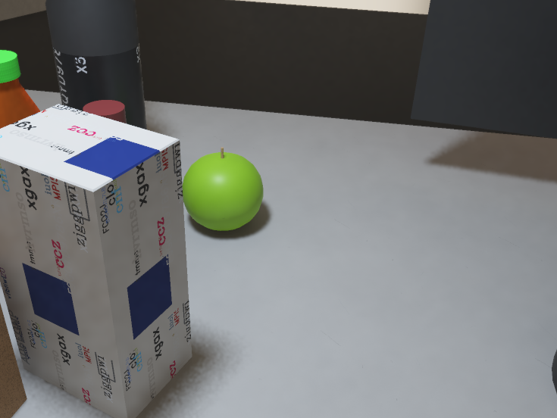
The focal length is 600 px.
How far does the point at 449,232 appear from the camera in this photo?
57.2 centimetres

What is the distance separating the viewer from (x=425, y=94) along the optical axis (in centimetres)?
60.1

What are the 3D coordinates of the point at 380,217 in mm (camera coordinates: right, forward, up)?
(101, 591, -9)

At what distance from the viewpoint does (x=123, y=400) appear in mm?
361

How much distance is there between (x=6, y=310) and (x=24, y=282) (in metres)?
0.125

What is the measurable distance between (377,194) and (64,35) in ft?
1.106

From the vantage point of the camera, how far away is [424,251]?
544 millimetres

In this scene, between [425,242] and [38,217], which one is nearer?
[38,217]

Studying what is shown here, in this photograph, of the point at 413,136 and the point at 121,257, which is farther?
the point at 413,136

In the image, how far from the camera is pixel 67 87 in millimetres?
534

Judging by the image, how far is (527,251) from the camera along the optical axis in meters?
0.550

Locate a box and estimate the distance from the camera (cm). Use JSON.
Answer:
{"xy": [90, 253], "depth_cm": 30.7}

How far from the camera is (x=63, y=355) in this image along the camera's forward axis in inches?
14.67

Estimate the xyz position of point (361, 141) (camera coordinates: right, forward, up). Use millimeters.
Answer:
(102, 736, 83)

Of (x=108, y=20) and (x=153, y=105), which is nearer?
(x=108, y=20)

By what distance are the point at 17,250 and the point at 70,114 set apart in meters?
0.085

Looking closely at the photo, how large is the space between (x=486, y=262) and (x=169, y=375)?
0.299 meters

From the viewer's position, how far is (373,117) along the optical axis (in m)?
2.917
